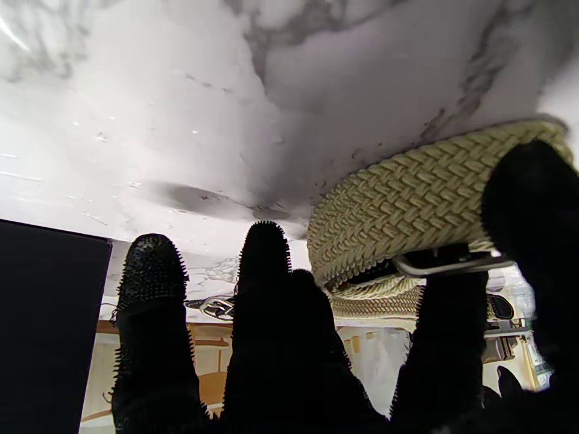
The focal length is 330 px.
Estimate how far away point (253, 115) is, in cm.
9.1
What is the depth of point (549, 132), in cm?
10.0
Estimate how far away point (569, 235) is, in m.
0.061
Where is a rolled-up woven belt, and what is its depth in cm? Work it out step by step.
Position in the image: (402, 208)
Endpoints: (393, 156), (476, 250)
Apparent span = √((476 - 393)² + (250 - 156)²) = 125 px
Physical span ≈ 4.1 cm
Distance from the camera = focal length × physical span / apparent span = 330 × 4.1 / 125 = 10.8 cm
